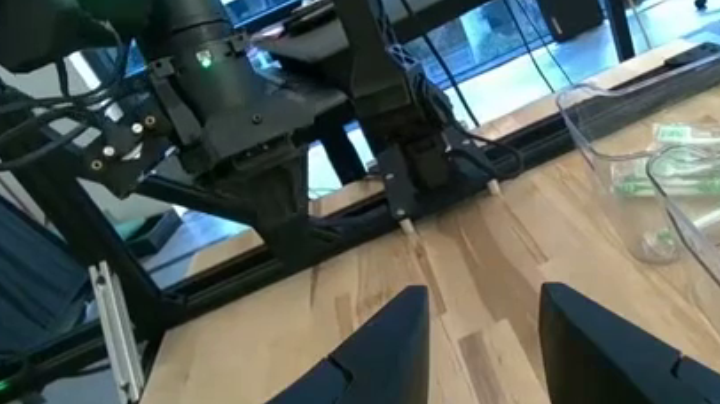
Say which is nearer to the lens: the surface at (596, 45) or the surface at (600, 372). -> That's the surface at (600, 372).
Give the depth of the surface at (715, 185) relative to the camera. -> Roughly 0.44m.
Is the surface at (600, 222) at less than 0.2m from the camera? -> Nope.
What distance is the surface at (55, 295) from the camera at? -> Approximately 3.05m.
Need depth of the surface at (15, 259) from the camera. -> 2.95m.
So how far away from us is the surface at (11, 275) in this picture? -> Somewhere near 2.87m.
